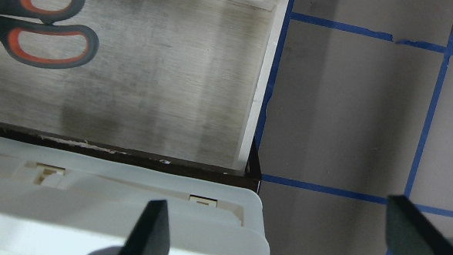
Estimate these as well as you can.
Q1. From the gripper's perspective, how far above or below its aim is the handle near 11,27?
A1. up 8.5 centimeters

Q2. gripper to the handle near 11,27: go left or go right?
A2. left

Q3. Along the gripper's pointing direction, would the handle near 11,27 lie beyond a 30 centimeters advance? Return a boolean.
A3. false

